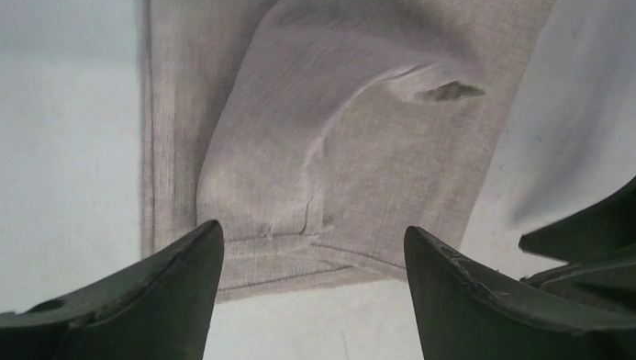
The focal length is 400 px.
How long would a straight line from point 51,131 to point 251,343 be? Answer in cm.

It comes to 19.1 cm.

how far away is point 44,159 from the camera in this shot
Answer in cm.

19.1 cm, roughly.

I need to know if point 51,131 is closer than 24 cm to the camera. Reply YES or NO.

YES

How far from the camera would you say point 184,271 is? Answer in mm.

The depth is 106 mm.

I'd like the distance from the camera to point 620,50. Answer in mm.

Approximately 304 mm.

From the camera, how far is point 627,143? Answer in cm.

35.4 cm from the camera.

